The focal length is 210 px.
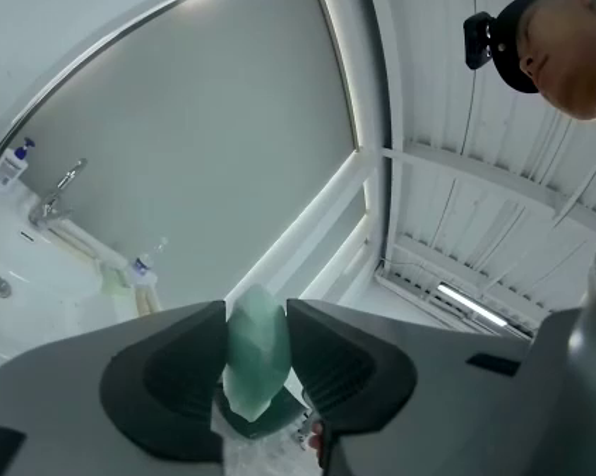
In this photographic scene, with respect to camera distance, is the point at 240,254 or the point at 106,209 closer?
the point at 106,209

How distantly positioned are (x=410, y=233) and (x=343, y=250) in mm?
1249

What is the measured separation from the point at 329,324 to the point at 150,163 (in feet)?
3.032

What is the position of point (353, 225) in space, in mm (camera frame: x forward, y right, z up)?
(2561, 665, 141)

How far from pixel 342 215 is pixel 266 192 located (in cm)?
110.7

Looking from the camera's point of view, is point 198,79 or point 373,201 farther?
point 373,201

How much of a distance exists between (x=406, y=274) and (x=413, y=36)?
352.8cm

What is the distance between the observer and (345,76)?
1300 millimetres

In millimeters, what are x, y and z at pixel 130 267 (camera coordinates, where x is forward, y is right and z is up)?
(611, -571, -127)

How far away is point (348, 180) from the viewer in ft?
5.826

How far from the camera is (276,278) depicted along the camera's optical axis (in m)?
1.523

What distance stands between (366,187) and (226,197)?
1.695 metres

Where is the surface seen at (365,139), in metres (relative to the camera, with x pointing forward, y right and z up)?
(1.773, 0.627, 0.860)

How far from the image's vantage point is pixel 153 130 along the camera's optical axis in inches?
25.14

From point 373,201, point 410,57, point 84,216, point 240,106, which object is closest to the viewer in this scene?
point 84,216

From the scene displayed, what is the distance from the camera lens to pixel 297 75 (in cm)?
101.6

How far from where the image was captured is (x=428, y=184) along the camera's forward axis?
2.144 meters

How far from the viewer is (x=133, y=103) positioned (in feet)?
1.736

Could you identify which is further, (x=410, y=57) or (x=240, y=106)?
(x=410, y=57)

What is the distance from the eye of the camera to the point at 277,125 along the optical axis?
3.591 ft

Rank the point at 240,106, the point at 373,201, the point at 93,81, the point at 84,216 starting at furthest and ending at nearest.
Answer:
the point at 373,201, the point at 240,106, the point at 84,216, the point at 93,81

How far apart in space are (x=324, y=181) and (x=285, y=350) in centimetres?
173.3

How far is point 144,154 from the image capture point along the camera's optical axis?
0.661 metres
